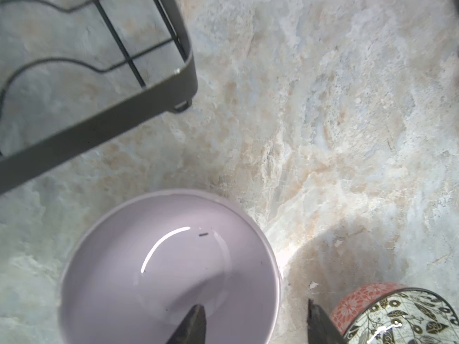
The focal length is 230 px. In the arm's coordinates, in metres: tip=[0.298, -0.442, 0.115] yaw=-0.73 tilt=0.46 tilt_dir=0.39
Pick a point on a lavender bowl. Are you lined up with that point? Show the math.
Lavender bowl: at (145, 277)
Where the gripper would land: (233, 245)
Offset right in the picture ~ -0.065 m
Offset up in the picture ~ -0.019 m
Picture right, in the arm's axes = (cos(yaw), sin(yaw)) = (cos(-0.73), sin(-0.73)) = (0.745, -0.667)
Picture up, in the arm's axes = (-sin(yaw), cos(yaw)) = (0.667, 0.745)
Move = offset right * picture right + offset up * picture up = -0.065 * (0.745, -0.667) + (-0.019) * (0.667, 0.745) = (-0.061, 0.029) m
Goal = tip + move = (0.298, -0.442) + (-0.061, 0.029) = (0.237, -0.413) m
Distance to move = sqrt((-0.061)**2 + 0.029**2) = 0.068 m
Lined up (within 0.02 m)? 0.068 >= 0.02, so no
